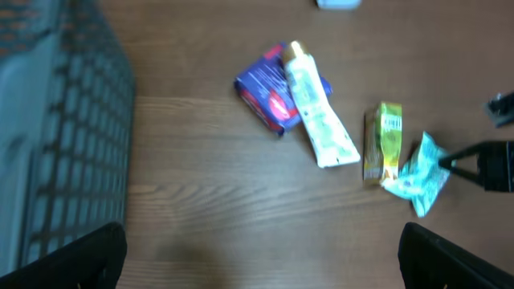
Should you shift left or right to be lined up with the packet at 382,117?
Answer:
Right.
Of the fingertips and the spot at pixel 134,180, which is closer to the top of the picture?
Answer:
The spot at pixel 134,180.
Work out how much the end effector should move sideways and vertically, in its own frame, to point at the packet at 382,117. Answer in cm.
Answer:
20.9cm to the right, then 7.9cm down.
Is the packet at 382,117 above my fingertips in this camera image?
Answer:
Yes.
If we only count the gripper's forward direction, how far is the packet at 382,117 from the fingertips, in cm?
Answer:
About 34.2cm.
